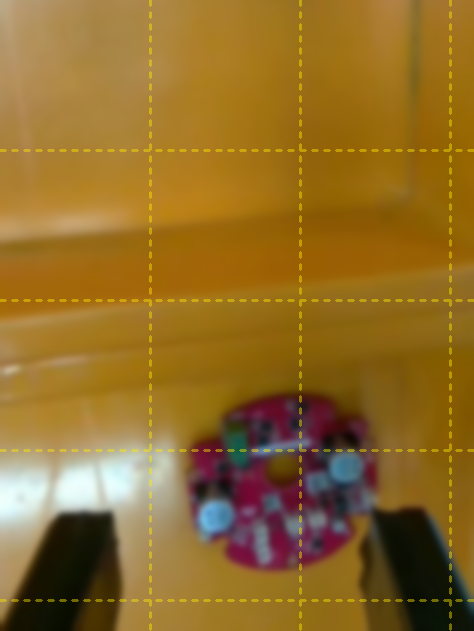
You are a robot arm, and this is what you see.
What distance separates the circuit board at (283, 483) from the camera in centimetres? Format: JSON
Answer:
{"answer_cm": 28}
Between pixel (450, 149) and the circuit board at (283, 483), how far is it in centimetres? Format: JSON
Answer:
{"answer_cm": 17}
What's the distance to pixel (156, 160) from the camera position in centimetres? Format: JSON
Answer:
{"answer_cm": 21}
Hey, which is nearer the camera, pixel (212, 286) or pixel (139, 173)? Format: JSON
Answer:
{"answer": "pixel (212, 286)"}
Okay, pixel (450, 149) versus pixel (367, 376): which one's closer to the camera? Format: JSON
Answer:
{"answer": "pixel (450, 149)"}
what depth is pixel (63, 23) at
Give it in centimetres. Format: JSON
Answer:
{"answer_cm": 19}
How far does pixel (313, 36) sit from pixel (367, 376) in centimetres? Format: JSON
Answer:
{"answer_cm": 15}
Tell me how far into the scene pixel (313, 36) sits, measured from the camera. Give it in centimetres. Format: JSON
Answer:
{"answer_cm": 20}
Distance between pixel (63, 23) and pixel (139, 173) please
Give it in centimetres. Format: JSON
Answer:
{"answer_cm": 6}
